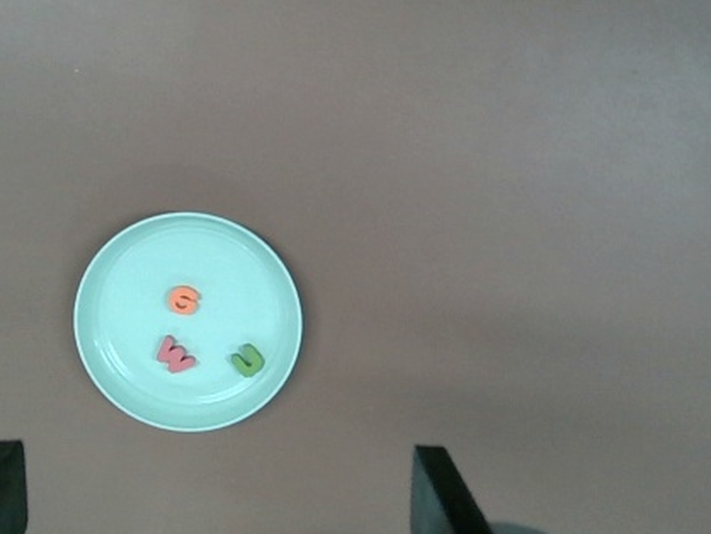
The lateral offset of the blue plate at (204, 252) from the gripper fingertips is 4 centimetres to the left.
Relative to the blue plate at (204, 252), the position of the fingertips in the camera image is lower.
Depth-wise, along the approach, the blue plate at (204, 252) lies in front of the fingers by 42 centimetres.
